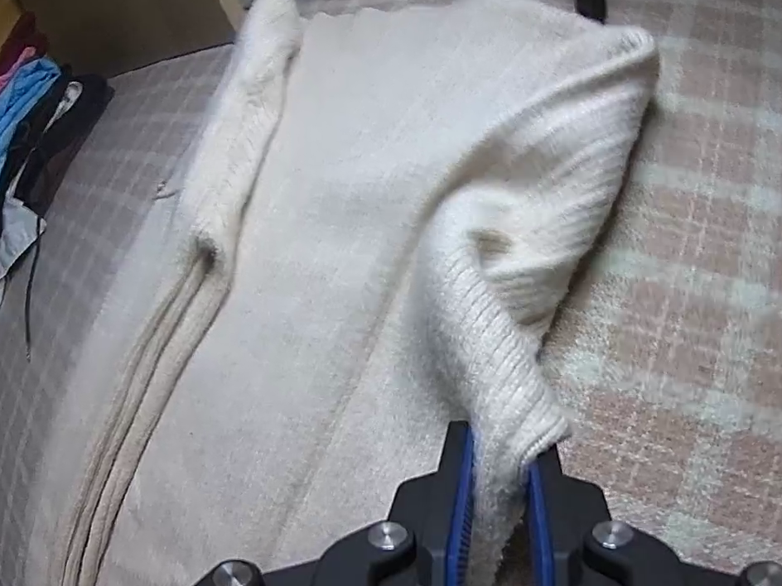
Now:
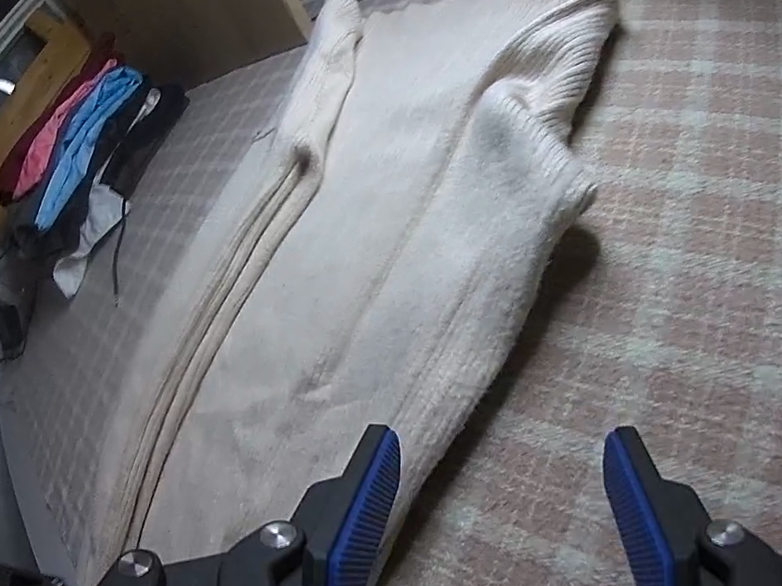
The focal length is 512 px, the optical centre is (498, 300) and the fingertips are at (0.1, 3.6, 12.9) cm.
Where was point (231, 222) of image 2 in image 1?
[128, 328]
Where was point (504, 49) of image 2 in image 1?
[485, 136]
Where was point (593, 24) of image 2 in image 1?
[622, 117]
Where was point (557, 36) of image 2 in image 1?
[569, 134]
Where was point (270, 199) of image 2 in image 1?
[169, 307]
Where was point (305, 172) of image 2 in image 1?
[210, 271]
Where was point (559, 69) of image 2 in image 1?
[565, 193]
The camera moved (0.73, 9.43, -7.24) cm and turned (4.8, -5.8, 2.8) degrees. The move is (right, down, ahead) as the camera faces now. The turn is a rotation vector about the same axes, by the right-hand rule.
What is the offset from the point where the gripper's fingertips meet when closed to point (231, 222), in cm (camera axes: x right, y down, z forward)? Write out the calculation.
In image 1: (128, 328)
Lens distortion: too large to triangulate
Estimated depth ≈ 30.5 cm
Right of the camera ≈ -17.7 cm
Down from the camera ≈ -5.2 cm
Offset = (right, down, depth) − fingertips = (-17.7, -5.2, 30.5) − (0.1, 3.6, 12.9) = (-17.8, -8.8, 17.6) cm
Would the fingertips close on that exact spot? no
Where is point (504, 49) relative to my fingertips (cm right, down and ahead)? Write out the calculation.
In image 1: (485, 136)
Lens distortion: too large to triangulate
Estimated depth ≈ 26.3 cm
Right of the camera ≈ 0.4 cm
Down from the camera ≈ -14.1 cm
Offset = (right, down, depth) − fingertips = (0.4, -14.1, 26.3) − (0.1, 3.6, 12.9) = (0.3, -17.7, 13.4) cm
Would the fingertips close on that exact spot? no
